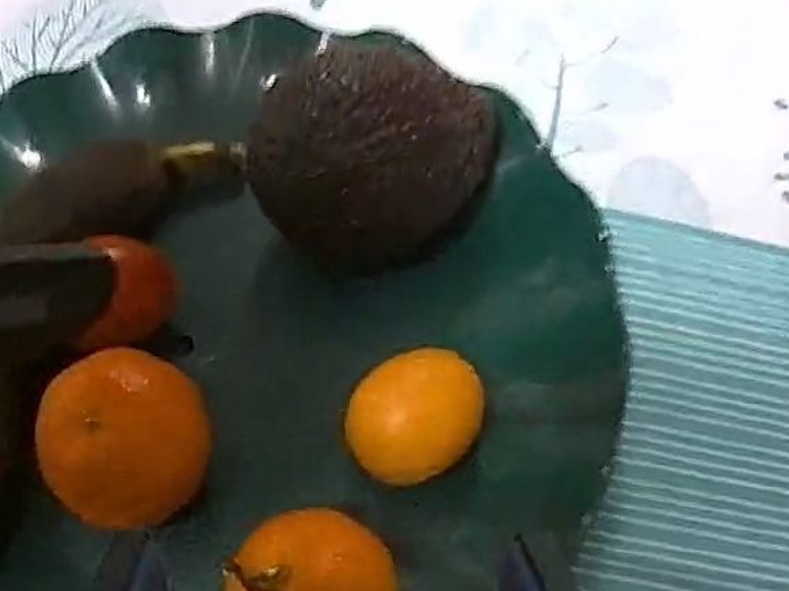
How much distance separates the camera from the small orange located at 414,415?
196 mm.
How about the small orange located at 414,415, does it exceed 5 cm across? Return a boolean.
False
